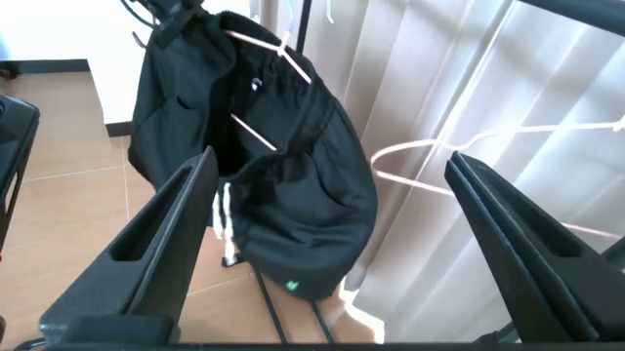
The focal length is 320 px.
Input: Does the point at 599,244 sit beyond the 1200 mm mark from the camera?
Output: No
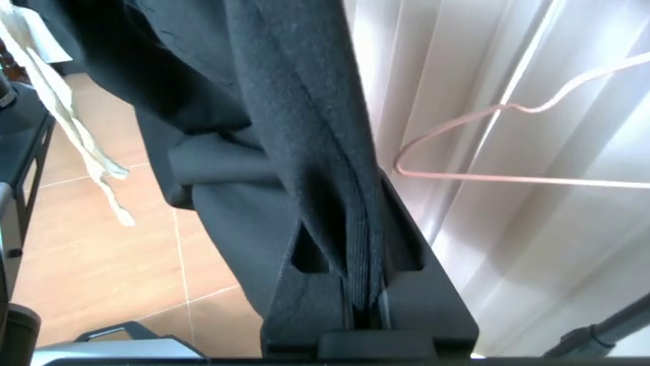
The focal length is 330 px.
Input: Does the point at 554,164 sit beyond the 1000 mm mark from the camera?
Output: No
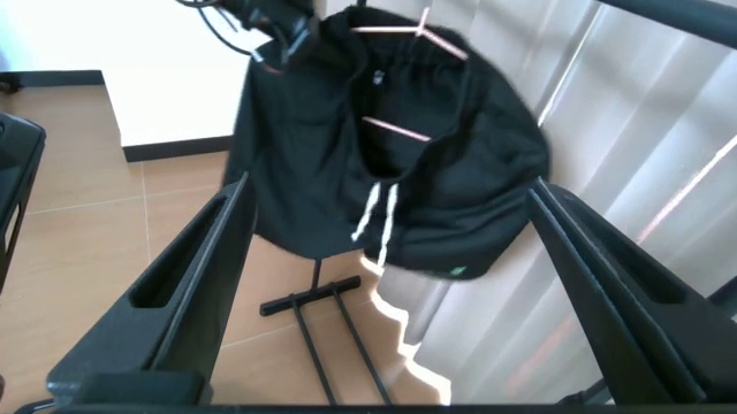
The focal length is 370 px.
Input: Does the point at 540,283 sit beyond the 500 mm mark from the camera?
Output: Yes
